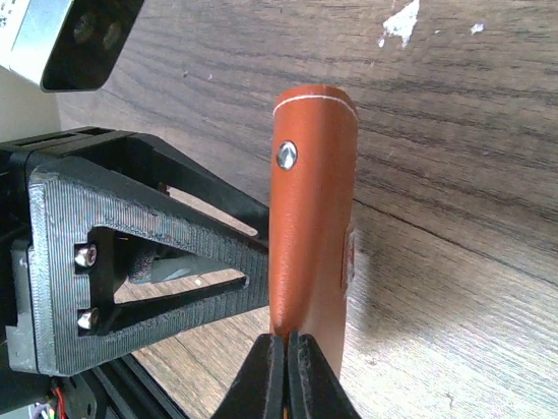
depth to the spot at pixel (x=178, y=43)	26.6 centimeters
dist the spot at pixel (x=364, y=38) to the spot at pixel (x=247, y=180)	9.6 centimeters
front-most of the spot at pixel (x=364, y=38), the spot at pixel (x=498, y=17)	the spot at pixel (x=498, y=17)
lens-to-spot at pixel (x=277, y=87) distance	21.1 centimeters
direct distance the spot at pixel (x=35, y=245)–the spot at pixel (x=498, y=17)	17.0 centimeters
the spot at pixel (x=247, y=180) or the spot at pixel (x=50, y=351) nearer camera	the spot at pixel (x=50, y=351)
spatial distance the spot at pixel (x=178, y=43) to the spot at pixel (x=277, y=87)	9.9 centimeters
